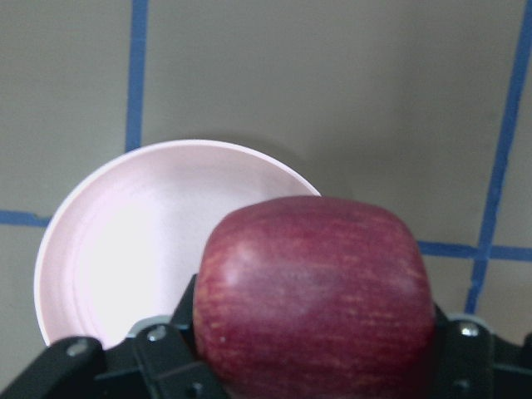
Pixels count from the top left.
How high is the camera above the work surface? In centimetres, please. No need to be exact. 26 cm
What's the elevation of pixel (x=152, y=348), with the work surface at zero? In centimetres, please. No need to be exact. 16 cm
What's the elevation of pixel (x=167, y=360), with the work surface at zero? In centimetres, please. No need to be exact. 16 cm
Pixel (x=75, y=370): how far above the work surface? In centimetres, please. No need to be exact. 16 cm
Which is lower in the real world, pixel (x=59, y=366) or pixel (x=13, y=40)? Pixel (x=13, y=40)
